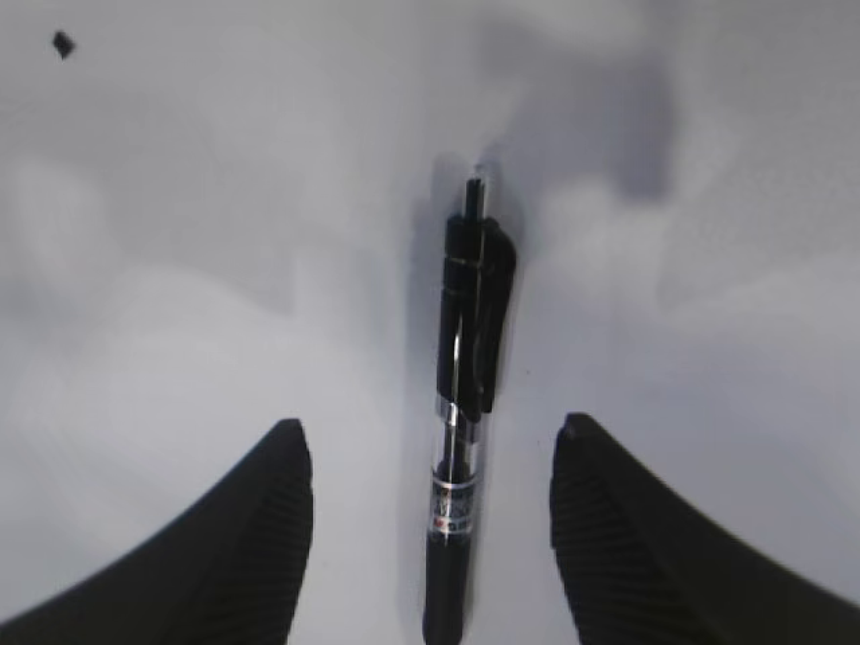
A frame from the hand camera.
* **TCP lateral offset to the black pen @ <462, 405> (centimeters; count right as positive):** +0.9
